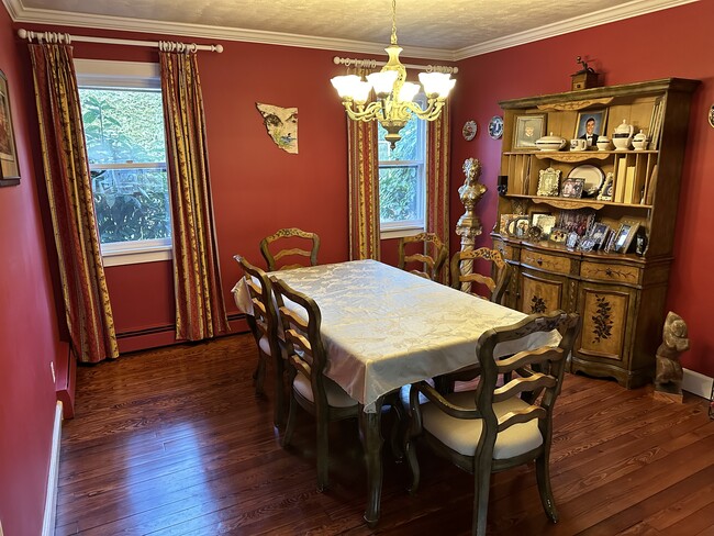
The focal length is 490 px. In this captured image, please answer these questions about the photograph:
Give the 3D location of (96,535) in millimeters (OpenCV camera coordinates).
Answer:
(-1088, 1116, 2051)

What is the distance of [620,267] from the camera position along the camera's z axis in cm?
322

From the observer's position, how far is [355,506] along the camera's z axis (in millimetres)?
2223

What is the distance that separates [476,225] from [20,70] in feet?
12.5

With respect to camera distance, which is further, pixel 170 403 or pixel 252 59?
pixel 252 59

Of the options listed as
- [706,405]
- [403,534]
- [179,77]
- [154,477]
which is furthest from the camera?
[179,77]

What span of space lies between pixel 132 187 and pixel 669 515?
13.3 ft

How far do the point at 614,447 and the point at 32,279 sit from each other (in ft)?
10.7

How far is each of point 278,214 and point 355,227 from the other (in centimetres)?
76

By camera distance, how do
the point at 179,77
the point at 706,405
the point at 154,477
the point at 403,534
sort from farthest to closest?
the point at 179,77 → the point at 706,405 → the point at 154,477 → the point at 403,534

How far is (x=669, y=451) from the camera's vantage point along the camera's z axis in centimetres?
262

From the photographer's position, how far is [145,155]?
3971mm

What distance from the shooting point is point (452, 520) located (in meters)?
2.15

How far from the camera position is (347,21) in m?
3.65

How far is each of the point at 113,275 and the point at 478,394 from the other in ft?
10.6

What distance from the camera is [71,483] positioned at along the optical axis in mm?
2373

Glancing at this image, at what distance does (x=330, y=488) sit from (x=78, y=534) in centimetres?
108

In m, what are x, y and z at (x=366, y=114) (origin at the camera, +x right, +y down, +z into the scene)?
(0.05, -0.82, 2.64)

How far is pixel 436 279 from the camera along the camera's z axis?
3.33 m

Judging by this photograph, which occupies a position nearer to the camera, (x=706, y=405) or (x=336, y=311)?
(x=336, y=311)

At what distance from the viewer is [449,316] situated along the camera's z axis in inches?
95.0

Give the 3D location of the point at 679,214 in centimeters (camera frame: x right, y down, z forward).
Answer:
(211, -35, 322)

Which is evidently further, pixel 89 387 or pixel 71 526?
pixel 89 387
